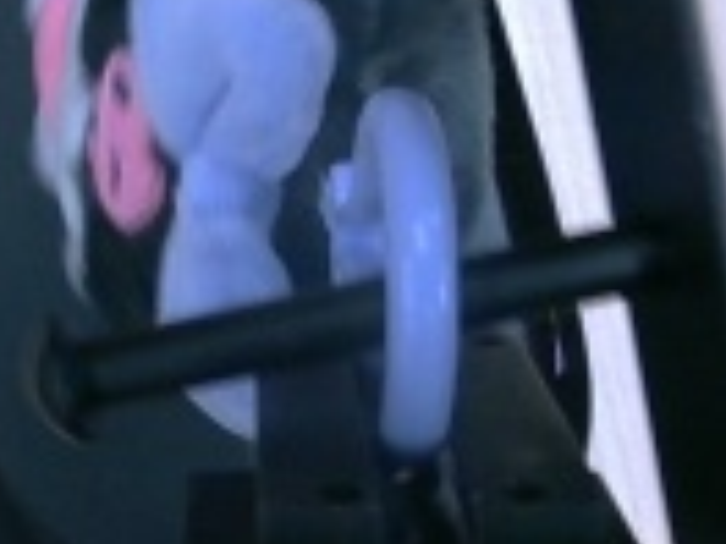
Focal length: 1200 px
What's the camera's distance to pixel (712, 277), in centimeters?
About 9 cm.

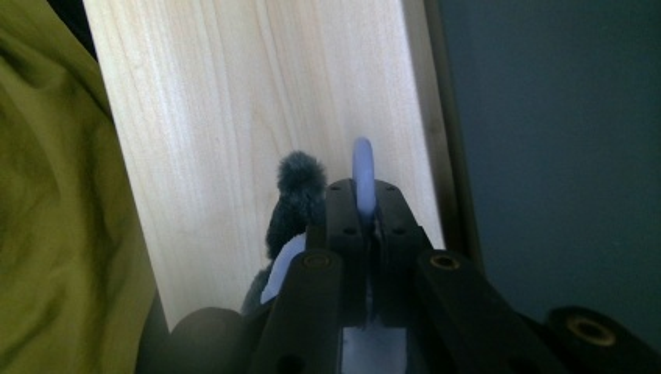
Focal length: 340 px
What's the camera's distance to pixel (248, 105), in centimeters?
About 16 cm.

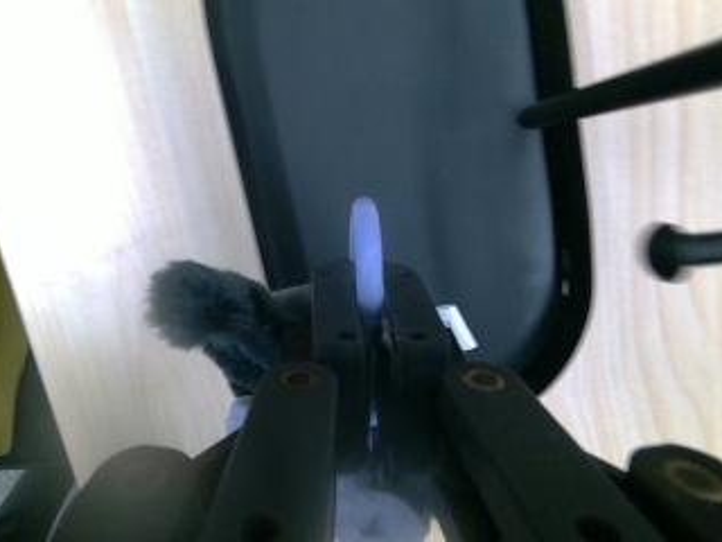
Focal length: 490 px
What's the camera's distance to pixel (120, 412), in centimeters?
About 29 cm.

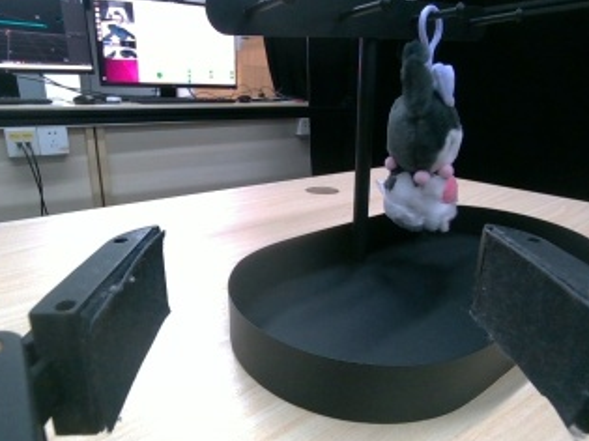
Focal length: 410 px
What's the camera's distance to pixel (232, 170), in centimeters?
About 159 cm.

